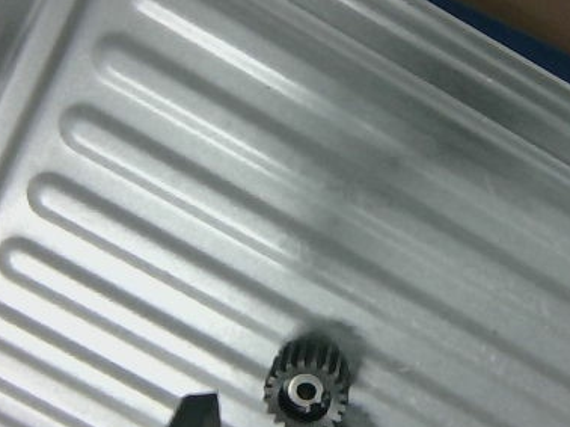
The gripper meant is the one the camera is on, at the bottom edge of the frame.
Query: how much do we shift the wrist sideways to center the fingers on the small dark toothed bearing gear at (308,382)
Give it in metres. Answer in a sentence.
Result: I need to move sideways to line up with the small dark toothed bearing gear at (308,382), and the move is 0.028 m left.
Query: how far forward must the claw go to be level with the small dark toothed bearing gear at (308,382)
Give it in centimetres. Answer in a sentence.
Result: Along the gripper's pointing direction, the small dark toothed bearing gear at (308,382) lies ahead of the fingertips by 2.0 cm.
